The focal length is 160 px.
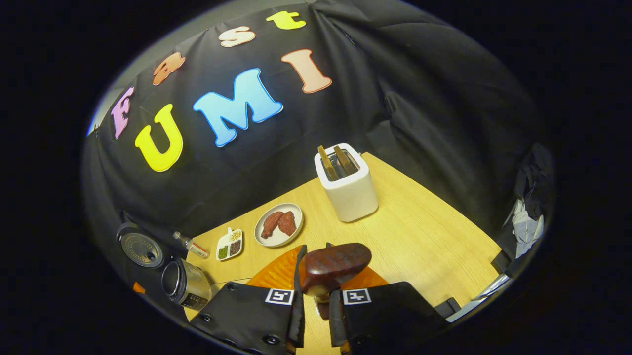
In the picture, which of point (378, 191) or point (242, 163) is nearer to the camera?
point (378, 191)

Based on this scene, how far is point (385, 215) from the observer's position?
0.404m

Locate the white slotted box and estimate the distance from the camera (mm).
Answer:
(347, 190), 360 mm

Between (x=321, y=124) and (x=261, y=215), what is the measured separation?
0.564m

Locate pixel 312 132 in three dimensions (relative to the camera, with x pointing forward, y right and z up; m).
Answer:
(0.746, -0.027, 0.267)

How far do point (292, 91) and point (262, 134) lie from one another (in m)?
0.279

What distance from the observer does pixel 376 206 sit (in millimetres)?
415

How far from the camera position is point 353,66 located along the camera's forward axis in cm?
62.0

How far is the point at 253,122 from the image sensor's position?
25.02 inches

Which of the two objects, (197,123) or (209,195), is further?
(209,195)

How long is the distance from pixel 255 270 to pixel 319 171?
1.334 ft

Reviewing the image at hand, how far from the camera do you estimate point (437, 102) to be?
1.583ft

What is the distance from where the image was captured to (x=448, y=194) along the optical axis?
0.654 m

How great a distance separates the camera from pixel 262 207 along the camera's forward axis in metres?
0.687

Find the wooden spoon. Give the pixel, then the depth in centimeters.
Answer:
(335, 263), 6.6 centimeters

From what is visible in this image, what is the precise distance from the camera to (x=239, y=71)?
1.632 ft

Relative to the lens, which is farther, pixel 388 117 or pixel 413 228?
pixel 388 117

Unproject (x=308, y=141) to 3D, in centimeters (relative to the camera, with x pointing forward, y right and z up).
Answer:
(75.7, -4.7, 21.6)

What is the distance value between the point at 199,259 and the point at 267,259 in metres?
0.479
